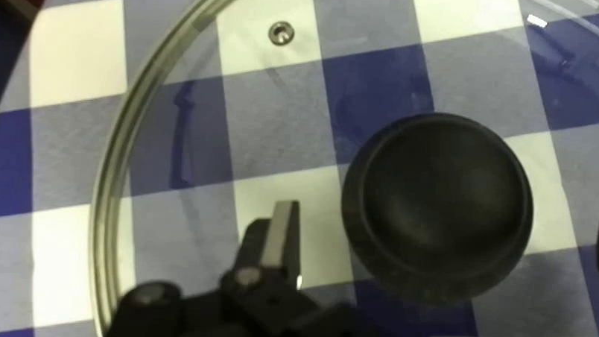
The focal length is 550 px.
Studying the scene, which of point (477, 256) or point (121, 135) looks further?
point (121, 135)

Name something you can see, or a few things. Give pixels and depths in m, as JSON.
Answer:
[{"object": "smooth black knob", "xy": [439, 200], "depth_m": 0.149}]

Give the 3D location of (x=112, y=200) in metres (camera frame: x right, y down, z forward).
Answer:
(-0.072, 0.012, 0.217)

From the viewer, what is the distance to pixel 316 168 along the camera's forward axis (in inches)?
8.21

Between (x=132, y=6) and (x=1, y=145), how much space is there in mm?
77

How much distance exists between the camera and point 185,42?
226 millimetres

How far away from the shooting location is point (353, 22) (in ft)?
0.714

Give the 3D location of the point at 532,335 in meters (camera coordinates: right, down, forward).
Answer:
(0.081, 0.058, 0.185)

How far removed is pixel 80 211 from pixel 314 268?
95 millimetres

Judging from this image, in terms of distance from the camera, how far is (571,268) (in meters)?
0.187

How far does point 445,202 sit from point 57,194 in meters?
0.155

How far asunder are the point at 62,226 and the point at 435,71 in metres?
0.157

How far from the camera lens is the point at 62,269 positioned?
0.218 metres

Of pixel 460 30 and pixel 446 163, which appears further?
pixel 460 30

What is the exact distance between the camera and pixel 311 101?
0.703 feet

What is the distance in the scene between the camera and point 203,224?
21.2 cm

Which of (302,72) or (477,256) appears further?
(302,72)

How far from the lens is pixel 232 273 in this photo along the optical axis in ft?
0.385
